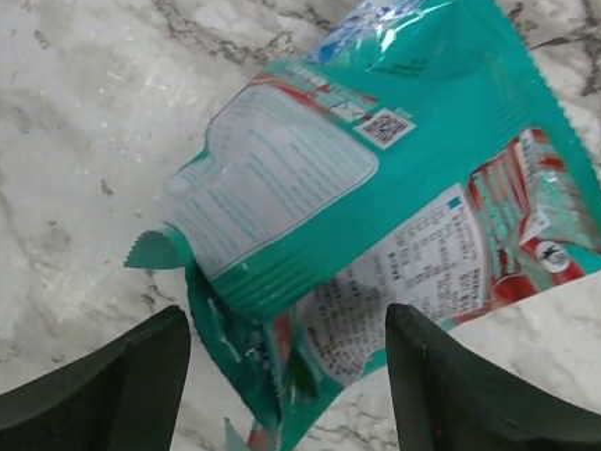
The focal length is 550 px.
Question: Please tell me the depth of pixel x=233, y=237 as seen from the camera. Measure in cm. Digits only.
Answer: 13.2

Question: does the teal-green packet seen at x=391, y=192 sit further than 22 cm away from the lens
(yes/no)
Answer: no

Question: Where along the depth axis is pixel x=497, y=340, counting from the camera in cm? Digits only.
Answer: 21.5

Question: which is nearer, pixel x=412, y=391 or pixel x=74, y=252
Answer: pixel x=412, y=391

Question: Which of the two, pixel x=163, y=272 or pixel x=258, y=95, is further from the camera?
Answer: pixel x=163, y=272

